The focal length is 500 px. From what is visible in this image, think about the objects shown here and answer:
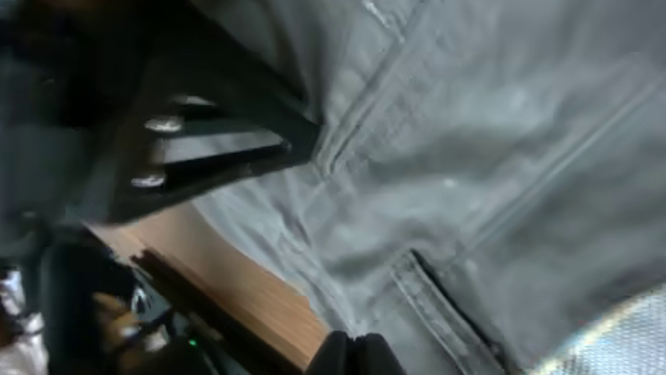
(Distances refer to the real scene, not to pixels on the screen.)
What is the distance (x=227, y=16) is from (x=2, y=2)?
11.1 centimetres

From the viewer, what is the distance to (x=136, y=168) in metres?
0.15

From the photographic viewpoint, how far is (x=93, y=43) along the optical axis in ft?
0.41

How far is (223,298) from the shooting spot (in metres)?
0.42

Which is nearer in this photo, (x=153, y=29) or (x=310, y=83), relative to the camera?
(x=153, y=29)

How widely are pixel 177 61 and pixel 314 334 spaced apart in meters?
0.23

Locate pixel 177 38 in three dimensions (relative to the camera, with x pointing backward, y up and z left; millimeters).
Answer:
(-135, 40, 42)

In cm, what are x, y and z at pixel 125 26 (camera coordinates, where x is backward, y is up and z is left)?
(-12.6, 4.1, 5.2)

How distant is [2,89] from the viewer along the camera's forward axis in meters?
0.12

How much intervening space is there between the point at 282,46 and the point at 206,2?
56mm

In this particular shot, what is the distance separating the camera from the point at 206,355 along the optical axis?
1.331 ft

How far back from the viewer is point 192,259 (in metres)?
0.44

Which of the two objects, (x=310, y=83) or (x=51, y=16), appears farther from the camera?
(x=310, y=83)

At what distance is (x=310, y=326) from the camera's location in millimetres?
325

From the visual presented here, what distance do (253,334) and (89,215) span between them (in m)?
0.28

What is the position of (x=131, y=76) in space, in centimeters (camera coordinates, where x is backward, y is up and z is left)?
(-12.8, 2.8, 5.1)

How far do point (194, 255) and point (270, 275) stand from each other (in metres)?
0.12

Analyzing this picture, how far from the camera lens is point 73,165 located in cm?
13.7

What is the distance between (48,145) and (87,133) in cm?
1.0

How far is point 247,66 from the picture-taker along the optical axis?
6.46 inches
